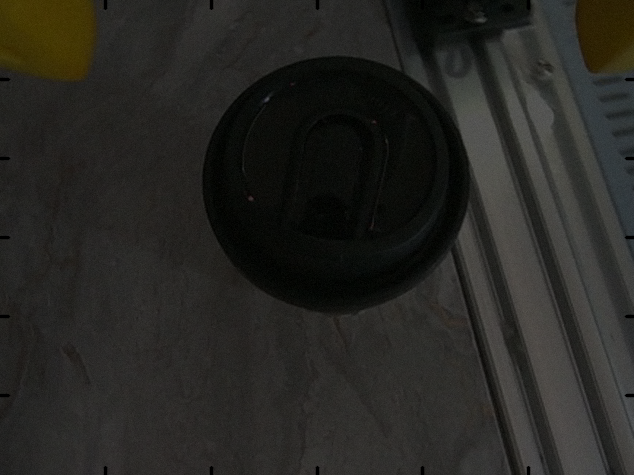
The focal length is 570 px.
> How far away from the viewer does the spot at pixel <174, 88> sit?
The camera sees the spot at pixel <174, 88> at a depth of 32.9 centimeters.
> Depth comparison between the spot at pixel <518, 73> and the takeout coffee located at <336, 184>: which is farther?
Of the pair the spot at pixel <518, 73> and the takeout coffee located at <336, 184>, the one farther out is the spot at pixel <518, 73>.
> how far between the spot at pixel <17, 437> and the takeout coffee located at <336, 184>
The real-world distance between the spot at pixel <17, 437> and the takeout coffee located at <336, 184> is approximately 21.3 centimeters.
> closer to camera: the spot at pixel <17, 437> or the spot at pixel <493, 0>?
Checking the spot at pixel <17, 437> against the spot at pixel <493, 0>, the one with less depth is the spot at pixel <17, 437>.
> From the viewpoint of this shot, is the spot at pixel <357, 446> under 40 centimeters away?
Yes.
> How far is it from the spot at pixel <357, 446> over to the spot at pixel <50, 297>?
From the spot at pixel <357, 446> to the spot at pixel <50, 297> it is 17.2 centimeters.
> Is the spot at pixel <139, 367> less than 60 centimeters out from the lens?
Yes.
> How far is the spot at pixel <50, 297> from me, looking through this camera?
Relative to the camera, the spot at pixel <50, 297> sits at a depth of 29.5 centimeters.
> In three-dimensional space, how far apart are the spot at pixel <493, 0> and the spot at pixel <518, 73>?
The spot at pixel <518, 73> lies at a distance from the spot at pixel <493, 0> of about 4.6 centimeters.
